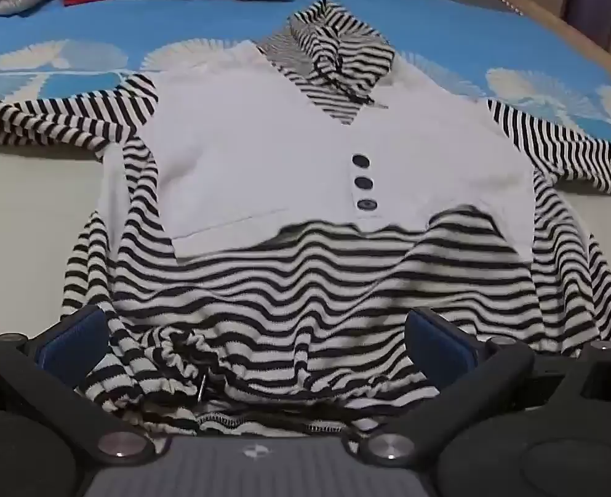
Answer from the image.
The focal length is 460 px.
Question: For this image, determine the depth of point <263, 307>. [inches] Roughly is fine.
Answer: I'd say 14in.

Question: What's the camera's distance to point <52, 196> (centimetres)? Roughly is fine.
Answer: Roughly 41cm from the viewpoint.

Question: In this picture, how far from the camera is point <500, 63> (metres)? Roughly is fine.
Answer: Roughly 0.83m from the viewpoint.

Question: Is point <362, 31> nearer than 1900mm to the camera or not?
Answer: yes

